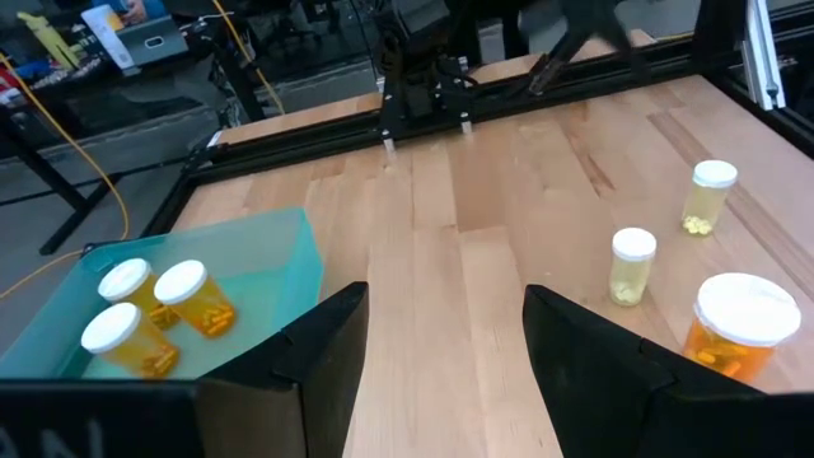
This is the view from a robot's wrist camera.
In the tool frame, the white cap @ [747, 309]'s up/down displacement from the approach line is 0.060 m down.
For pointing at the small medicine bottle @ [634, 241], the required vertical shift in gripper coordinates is down.
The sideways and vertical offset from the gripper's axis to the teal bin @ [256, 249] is 0.173 m left and 0.108 m down.
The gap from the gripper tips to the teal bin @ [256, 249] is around 0.364 m.
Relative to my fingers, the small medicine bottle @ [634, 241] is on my right.
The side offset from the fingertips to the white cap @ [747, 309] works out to 0.174 m right.
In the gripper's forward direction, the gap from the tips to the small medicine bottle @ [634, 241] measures 0.167 m.
